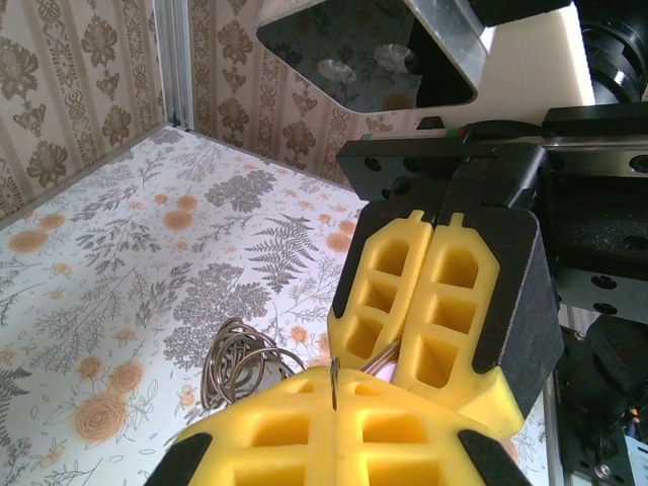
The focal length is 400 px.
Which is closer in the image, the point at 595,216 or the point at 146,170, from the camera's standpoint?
the point at 595,216

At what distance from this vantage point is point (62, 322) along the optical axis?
428mm

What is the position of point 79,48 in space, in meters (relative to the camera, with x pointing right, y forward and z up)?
(-0.353, 0.556, 0.278)

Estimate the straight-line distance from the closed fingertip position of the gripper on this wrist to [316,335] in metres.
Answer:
0.389

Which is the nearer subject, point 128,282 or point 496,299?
point 496,299

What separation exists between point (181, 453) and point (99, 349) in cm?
42.4

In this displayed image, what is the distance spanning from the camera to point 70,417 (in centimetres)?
36.3

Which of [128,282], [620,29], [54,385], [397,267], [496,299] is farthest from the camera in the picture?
[128,282]

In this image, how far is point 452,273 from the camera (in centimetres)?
10.2

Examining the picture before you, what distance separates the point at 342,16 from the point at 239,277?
46.4 centimetres

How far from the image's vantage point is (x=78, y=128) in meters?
0.605

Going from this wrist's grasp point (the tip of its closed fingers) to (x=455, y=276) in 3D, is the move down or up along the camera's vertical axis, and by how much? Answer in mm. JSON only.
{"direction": "up", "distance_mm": 26}

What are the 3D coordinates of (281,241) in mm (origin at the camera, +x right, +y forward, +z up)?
(-67, 579, 3)

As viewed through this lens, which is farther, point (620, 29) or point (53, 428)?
point (53, 428)

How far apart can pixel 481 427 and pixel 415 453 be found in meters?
0.014

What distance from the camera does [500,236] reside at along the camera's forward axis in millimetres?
93

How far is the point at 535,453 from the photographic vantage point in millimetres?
418

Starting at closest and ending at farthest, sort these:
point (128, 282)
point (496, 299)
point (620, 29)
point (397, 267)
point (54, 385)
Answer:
point (496, 299) < point (397, 267) < point (620, 29) < point (54, 385) < point (128, 282)

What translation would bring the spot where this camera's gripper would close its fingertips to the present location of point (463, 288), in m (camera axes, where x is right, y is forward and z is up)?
(0.031, 0.001, 0.024)

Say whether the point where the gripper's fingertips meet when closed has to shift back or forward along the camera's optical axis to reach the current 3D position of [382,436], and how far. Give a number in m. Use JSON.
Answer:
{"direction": "back", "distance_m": 0.020}

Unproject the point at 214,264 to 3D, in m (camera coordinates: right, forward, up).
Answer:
(-0.151, 0.525, -0.028)

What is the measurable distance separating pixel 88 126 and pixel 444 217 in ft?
2.243

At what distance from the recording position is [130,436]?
0.360 metres

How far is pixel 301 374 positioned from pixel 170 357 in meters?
0.385

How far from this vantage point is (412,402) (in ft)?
0.239

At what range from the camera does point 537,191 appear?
0.098 m

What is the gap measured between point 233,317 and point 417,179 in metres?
0.388
